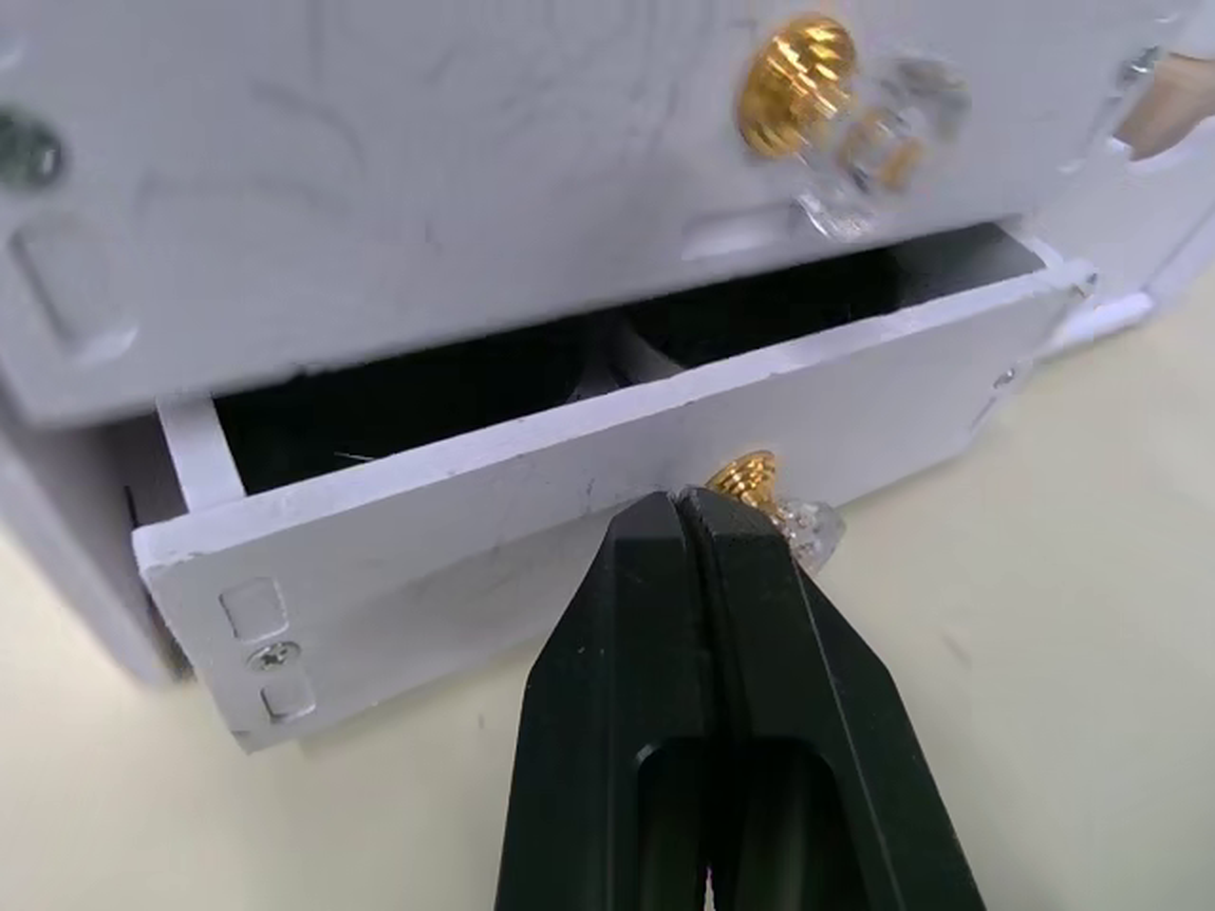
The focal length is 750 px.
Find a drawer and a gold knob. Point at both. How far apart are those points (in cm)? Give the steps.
Drawer: pixel (317, 596), depth ≈ 8.6 cm
Gold knob: pixel (794, 90), depth ≈ 7.9 cm
Offset across the image ≈ 7.6 cm
Depth offset = 8.6 − 7.9 = 0.7 cm
Total distance = √(offset across the image² + depth offset²) = √(7.6² + 0.7²) = 7.6 cm
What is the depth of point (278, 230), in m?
0.07
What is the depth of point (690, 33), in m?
0.07
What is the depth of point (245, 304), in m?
0.07
